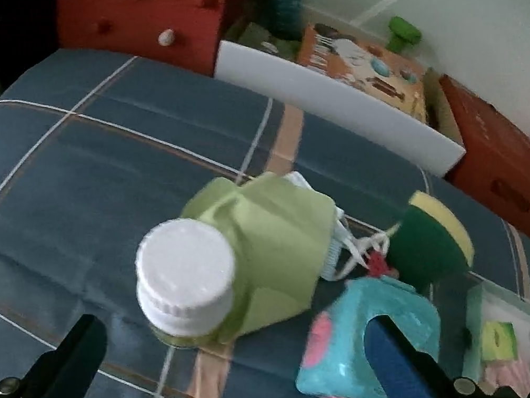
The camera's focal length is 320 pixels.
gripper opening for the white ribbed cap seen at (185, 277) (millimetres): 48
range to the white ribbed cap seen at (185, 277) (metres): 0.156
